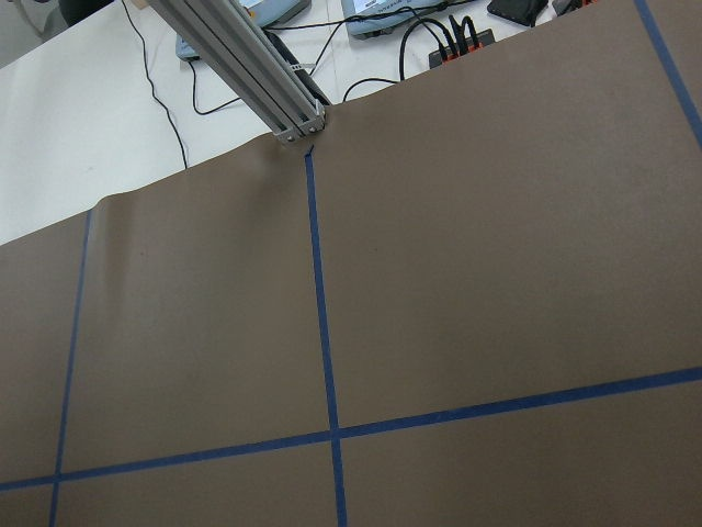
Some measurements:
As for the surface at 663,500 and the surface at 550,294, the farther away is the surface at 550,294.
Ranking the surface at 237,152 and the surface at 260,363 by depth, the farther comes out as the surface at 237,152.
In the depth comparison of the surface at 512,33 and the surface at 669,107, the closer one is the surface at 669,107.
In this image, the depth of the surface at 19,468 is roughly 68.2 centimeters.
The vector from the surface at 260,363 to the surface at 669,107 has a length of 49.1 centimeters.
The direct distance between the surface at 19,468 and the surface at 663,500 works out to 75.5 centimeters.
